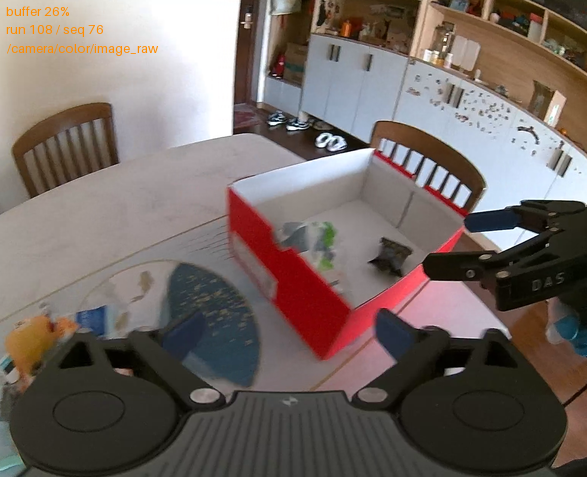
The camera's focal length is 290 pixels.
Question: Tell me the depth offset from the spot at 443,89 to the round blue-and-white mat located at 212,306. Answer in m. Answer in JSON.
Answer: {"answer_m": -1.152}

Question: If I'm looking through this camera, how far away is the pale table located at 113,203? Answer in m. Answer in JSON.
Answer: {"answer_m": 0.439}

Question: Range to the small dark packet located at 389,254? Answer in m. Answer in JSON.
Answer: {"answer_m": 0.388}

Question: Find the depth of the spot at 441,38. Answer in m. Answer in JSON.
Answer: {"answer_m": 1.481}

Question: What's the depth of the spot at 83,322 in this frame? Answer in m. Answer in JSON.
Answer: {"answer_m": 0.260}

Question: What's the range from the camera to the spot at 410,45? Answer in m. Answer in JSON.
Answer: {"answer_m": 1.504}

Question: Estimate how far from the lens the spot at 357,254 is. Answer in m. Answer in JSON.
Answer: {"answer_m": 0.422}

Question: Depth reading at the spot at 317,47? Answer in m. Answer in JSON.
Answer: {"answer_m": 2.062}

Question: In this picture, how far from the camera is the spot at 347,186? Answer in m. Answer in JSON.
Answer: {"answer_m": 0.482}

